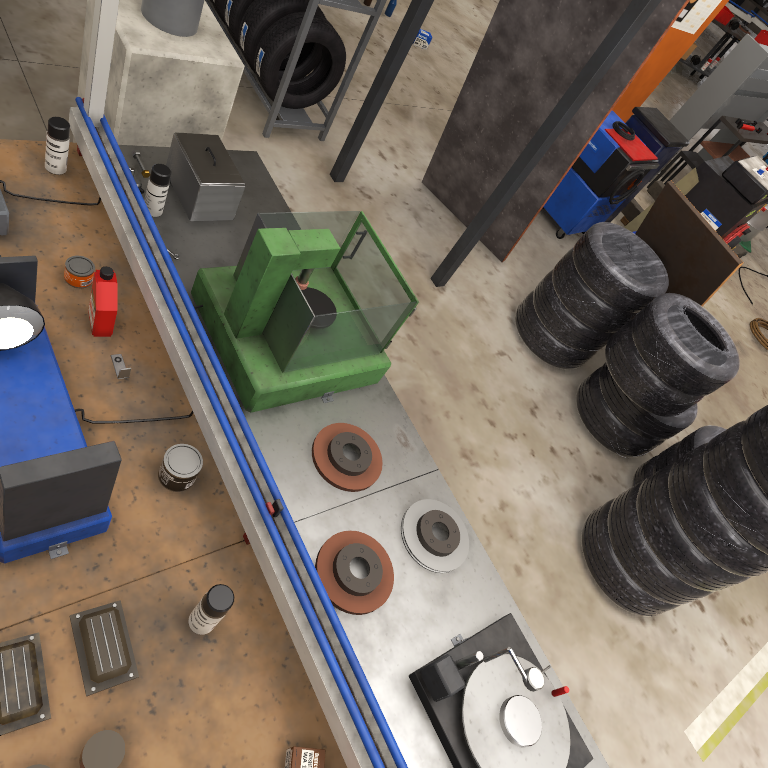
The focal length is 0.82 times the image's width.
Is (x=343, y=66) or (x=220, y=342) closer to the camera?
(x=220, y=342)

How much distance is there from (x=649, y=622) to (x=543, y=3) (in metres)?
3.420

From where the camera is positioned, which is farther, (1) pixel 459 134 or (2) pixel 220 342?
(1) pixel 459 134

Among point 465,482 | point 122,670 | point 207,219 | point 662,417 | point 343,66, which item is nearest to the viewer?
point 122,670

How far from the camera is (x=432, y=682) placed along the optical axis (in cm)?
166.2

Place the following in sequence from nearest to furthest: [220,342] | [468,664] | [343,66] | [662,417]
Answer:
[468,664] → [220,342] → [662,417] → [343,66]

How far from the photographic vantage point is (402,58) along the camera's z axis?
3.789 metres

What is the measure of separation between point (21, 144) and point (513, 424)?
284.4 cm

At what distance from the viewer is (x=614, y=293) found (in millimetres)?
3807

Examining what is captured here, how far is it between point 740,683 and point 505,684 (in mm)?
2507

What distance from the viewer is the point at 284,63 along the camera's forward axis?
15.219ft

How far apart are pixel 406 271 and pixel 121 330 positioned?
8.373ft

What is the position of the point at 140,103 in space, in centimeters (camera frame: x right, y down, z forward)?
(-101.1, -116.5, 262.8)

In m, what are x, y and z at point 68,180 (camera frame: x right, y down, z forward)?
(-1.087, -0.701, 2.180)

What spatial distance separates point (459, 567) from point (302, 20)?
132.70 inches

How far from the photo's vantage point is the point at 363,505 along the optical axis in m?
1.971

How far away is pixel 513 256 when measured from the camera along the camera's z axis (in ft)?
16.211

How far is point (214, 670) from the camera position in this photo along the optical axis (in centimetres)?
152.3

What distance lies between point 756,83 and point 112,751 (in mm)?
7978

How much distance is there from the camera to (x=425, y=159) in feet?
16.999

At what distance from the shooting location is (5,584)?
1.432 metres

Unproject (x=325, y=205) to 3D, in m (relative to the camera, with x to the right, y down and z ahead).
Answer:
(-0.392, -1.197, 4.243)

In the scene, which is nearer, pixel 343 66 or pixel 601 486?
pixel 601 486
